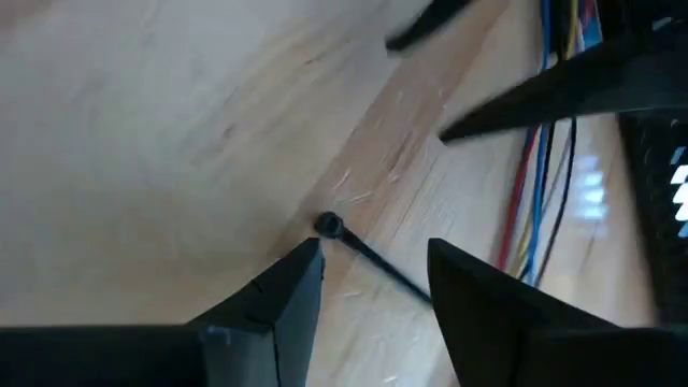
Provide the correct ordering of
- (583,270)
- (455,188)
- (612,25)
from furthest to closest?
(612,25) → (583,270) → (455,188)

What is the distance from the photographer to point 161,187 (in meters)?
0.09

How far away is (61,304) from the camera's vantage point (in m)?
0.08

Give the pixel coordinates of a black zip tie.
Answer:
(367, 253)

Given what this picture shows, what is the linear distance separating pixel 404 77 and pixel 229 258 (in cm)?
9.5

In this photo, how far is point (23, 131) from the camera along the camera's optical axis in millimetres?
76

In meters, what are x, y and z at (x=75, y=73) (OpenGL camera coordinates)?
(-0.064, 0.029, -0.082)

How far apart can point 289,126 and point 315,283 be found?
51mm

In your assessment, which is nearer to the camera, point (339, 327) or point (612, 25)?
point (339, 327)

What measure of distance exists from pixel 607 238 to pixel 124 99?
28.0 centimetres

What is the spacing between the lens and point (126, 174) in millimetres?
86

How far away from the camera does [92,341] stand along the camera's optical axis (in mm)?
35

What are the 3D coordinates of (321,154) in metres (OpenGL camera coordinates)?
(-0.008, 0.014, -0.117)

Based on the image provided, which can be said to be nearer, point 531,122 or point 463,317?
point 463,317

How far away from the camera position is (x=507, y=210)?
0.566 ft

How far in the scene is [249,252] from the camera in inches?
4.02

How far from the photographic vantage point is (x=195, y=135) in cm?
9.6

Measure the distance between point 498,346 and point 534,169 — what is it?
0.485ft
